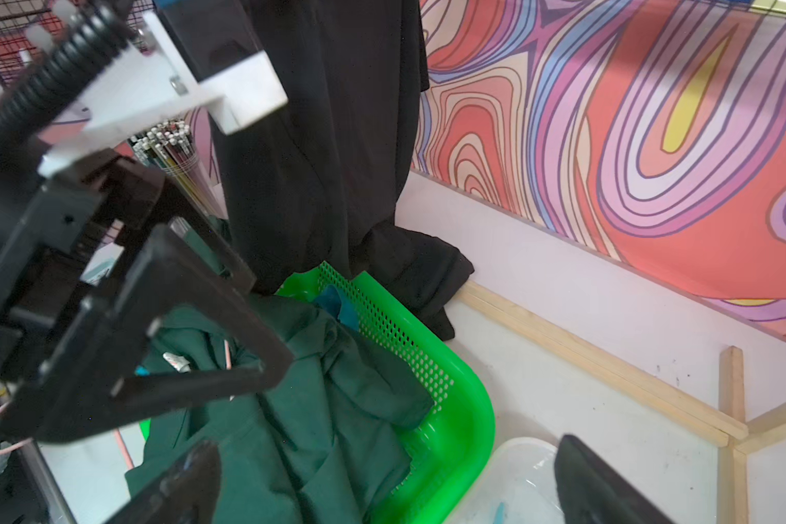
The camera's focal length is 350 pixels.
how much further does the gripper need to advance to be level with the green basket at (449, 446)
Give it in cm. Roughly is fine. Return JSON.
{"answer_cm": 19}
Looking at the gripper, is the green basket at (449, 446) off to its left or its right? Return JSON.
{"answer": "right"}
